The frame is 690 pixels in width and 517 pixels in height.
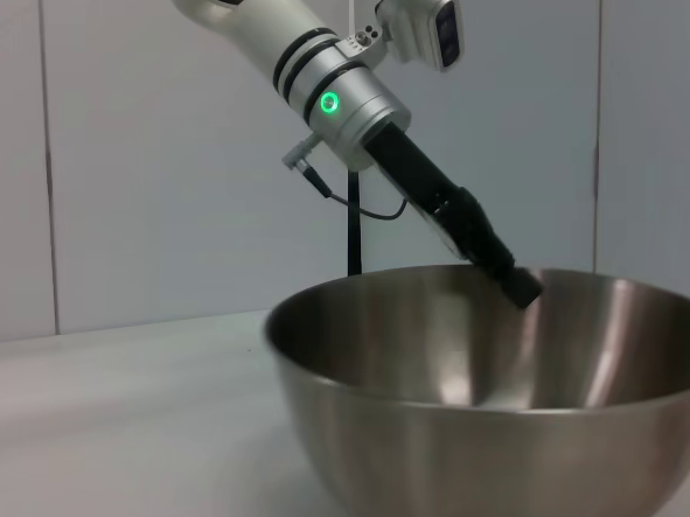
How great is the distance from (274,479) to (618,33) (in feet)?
1.695

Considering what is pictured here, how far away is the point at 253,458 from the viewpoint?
476 millimetres

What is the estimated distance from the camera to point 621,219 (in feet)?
2.288

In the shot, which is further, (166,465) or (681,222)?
(681,222)

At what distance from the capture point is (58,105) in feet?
2.672

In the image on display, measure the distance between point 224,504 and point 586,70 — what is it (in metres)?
0.539

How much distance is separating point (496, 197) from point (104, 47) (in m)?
0.489

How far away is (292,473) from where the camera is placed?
17.69 inches

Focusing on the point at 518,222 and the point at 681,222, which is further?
the point at 518,222

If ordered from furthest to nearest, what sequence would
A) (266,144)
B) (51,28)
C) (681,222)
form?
1. (266,144)
2. (51,28)
3. (681,222)

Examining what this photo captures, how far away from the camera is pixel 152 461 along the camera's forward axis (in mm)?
472

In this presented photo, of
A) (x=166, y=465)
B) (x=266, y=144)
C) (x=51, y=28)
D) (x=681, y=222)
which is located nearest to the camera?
(x=166, y=465)

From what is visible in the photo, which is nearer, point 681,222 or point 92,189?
point 681,222

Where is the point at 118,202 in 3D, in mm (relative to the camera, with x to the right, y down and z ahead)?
(-274, -68, 865)

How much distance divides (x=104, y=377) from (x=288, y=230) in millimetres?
397

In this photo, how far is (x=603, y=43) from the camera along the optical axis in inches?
26.97

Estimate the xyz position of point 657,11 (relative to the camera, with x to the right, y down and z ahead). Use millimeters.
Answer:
(281, -223, 638)

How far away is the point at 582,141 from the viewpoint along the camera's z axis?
72.0 cm

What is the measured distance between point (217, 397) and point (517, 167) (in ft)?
1.375

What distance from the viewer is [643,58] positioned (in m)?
0.655

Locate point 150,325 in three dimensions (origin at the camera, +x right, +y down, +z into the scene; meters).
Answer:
(-0.246, 0.084, 0.899)

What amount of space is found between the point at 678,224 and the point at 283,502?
1.482ft

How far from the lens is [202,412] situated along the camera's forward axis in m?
0.566
